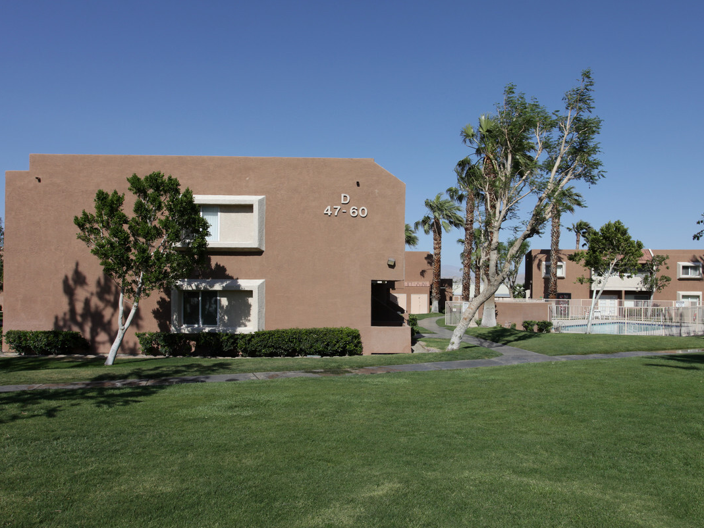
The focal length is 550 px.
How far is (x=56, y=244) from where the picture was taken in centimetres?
1917

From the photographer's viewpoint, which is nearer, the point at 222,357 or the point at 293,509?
the point at 293,509

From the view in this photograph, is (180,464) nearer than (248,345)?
Yes

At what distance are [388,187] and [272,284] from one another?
530cm

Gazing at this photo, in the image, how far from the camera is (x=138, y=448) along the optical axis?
6980mm

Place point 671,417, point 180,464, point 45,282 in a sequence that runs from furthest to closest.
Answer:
point 45,282 > point 671,417 > point 180,464

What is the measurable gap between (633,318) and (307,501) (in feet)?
94.3

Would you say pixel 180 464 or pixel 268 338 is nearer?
pixel 180 464

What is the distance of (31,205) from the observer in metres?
19.2

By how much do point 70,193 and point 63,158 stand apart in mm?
1191

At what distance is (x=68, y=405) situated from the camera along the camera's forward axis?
9633 millimetres

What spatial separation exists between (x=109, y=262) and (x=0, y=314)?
41.0m

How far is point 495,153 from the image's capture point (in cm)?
1918

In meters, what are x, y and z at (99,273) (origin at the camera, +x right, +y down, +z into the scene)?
(-8.54, 0.32, 19.08)

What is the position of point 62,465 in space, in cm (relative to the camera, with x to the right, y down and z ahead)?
(-323, 225, 630)

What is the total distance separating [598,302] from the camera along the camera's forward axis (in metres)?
36.3

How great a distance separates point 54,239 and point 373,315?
13.3 meters

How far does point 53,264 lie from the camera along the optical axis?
19.1m

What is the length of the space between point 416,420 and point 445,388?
3.15m

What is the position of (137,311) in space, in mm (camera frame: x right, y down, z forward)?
(-7192, 1579, 18839)

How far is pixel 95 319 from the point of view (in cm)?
1913

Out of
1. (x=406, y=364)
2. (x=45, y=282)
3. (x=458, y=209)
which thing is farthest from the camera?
(x=458, y=209)

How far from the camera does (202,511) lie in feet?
16.7
